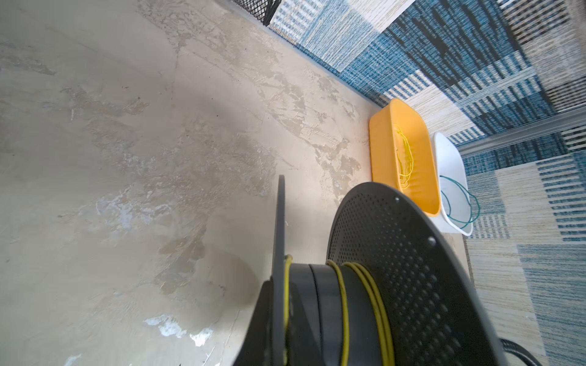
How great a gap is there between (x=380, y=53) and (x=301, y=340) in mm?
547

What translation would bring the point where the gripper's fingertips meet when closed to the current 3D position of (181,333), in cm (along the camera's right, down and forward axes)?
(-10.4, 10.5, 12.2)

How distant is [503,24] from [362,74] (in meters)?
0.254

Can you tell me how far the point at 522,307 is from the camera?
1.780ft

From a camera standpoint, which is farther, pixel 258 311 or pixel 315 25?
pixel 315 25

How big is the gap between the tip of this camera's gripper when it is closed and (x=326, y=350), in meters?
0.038

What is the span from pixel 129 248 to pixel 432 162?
59.9 cm

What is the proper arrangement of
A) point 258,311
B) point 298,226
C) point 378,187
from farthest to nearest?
point 298,226 > point 378,187 > point 258,311

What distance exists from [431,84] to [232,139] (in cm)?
53.5

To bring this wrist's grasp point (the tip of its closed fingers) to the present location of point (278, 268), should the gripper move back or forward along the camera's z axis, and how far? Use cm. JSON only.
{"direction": "back", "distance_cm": 1.8}

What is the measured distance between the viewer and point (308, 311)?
0.103 m

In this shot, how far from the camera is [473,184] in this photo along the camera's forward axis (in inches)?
27.44

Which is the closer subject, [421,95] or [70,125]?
[70,125]

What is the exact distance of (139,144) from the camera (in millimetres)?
238

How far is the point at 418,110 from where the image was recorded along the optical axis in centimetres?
60.3

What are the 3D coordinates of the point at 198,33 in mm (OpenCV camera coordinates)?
(-128, -206, 316)

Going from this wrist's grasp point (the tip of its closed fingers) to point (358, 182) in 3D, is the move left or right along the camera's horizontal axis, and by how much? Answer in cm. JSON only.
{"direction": "right", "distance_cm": 16.3}

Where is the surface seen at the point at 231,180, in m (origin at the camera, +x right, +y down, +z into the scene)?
(-0.070, 0.004, 0.286)

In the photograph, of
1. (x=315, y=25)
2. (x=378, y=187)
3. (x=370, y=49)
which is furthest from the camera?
(x=370, y=49)

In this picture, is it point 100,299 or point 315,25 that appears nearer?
point 100,299

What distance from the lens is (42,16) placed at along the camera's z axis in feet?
0.721

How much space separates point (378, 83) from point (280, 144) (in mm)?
361

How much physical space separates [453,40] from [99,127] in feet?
2.056

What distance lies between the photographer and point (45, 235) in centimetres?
18.3

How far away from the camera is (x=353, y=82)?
1.753ft

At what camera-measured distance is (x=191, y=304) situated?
0.745 ft

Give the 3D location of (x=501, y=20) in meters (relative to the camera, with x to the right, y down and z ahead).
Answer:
(0.413, -0.272, 0.383)
